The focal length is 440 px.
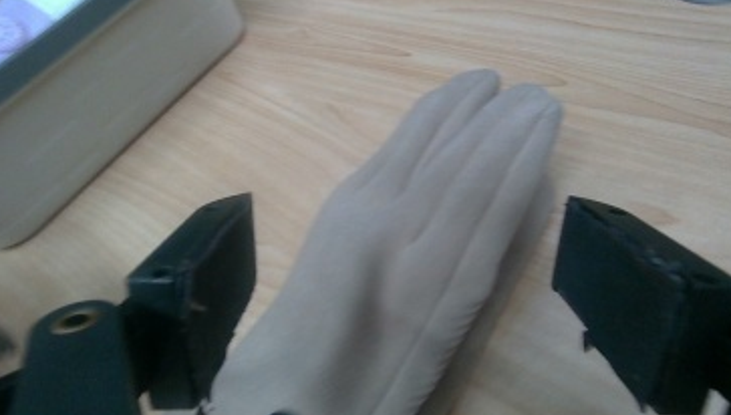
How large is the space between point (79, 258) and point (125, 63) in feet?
0.425

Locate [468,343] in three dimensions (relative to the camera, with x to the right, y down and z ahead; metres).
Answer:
(0.040, 0.053, 0.170)

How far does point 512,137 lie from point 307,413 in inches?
5.02

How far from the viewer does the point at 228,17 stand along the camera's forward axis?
0.335 metres

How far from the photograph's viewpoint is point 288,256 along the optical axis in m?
0.217

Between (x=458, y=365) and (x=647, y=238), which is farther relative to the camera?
(x=458, y=365)

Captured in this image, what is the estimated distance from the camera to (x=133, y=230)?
0.856ft

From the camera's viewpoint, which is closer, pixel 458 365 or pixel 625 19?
pixel 458 365

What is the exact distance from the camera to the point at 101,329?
6.2 centimetres

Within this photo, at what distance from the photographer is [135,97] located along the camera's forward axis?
0.300 m

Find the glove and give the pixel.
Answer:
(409, 264)

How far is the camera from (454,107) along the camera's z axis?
0.201 meters

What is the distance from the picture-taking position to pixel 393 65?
11.03 inches

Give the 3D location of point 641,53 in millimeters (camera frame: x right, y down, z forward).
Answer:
(145, -81, 228)

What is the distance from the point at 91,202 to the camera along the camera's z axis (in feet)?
0.947

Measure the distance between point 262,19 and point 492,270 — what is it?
30.5cm

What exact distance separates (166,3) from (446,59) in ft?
0.626

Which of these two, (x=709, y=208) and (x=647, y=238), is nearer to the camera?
(x=647, y=238)
